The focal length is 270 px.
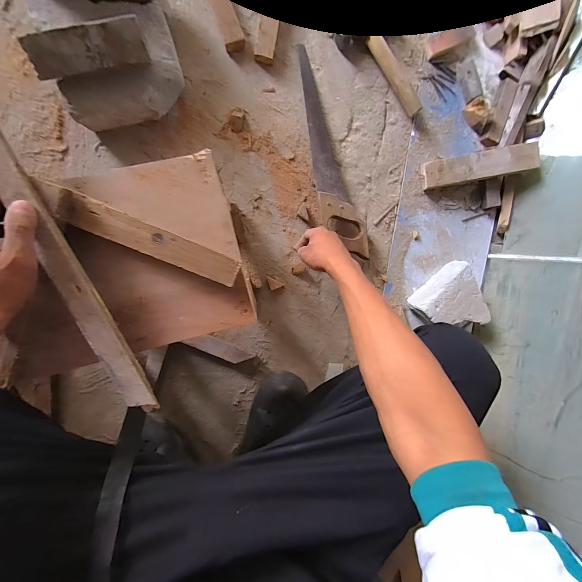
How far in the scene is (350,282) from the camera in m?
0.369

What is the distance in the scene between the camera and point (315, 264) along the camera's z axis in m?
0.435

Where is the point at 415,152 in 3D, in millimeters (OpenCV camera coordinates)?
(263, -293, 577)

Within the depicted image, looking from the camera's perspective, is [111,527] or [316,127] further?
[316,127]

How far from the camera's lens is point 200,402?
60.7cm

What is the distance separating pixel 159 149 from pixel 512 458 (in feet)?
3.176

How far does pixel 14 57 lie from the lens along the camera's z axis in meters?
0.497

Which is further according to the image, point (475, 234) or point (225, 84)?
point (475, 234)

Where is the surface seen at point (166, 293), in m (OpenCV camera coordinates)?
(-0.159, 0.003, 0.351)

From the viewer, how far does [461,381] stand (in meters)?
0.308

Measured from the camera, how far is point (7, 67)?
502 millimetres

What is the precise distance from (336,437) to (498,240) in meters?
0.571

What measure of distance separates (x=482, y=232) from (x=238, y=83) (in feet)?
1.972

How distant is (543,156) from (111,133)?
2.807 ft

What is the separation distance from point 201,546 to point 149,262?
12.37 inches

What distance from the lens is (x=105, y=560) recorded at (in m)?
0.265

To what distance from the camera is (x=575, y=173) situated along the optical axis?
0.523m

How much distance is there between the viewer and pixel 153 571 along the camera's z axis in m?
0.268

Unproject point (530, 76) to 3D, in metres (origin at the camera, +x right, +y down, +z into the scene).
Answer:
(0.468, -0.419, 0.533)

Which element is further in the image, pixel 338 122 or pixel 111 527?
pixel 338 122

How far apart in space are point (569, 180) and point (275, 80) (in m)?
0.606
